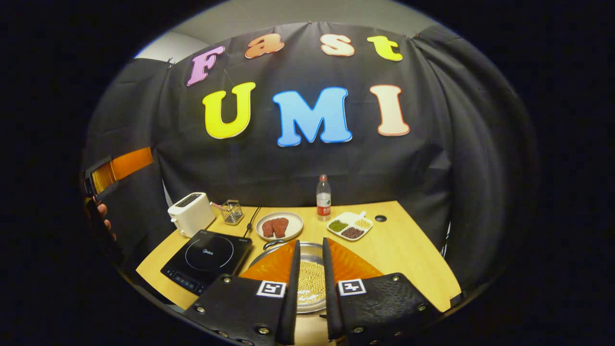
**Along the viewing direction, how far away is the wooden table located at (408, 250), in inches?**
15.5 in

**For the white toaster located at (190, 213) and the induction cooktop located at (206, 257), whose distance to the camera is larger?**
the white toaster

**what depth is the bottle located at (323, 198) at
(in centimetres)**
62.3 cm

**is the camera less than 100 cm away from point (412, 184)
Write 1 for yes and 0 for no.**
1

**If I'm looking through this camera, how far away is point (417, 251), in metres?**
0.372 m

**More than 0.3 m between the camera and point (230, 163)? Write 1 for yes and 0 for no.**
1

